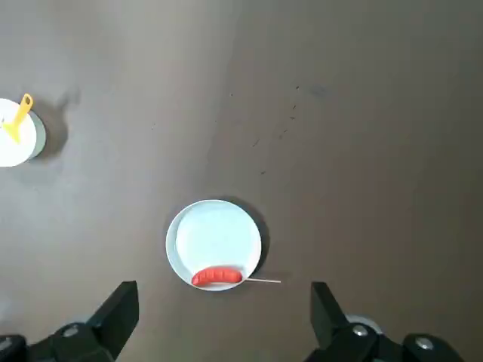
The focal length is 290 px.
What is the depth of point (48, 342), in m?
0.10
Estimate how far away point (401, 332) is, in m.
0.60
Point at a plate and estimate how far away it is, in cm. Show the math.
Position in the image: (212, 233)
Opposite edges: (166, 245), (260, 245)
Size in pixels = 260 - 166 = 94 px
True size: about 18.3 cm
Distance = focal length * true size / size in pixels = 290 * 18.3 / 94 = 56.5 cm
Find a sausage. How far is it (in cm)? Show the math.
Position in the image: (213, 274)
Opposite edges: (193, 277), (241, 273)
Size in pixels = sqrt((241 - 193)^2 + (277 - 273)^2) = 48 px
True size: about 9.3 cm
Distance = focal length * true size / size in pixels = 290 * 9.3 / 48 = 56.2 cm
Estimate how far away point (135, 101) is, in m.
0.54
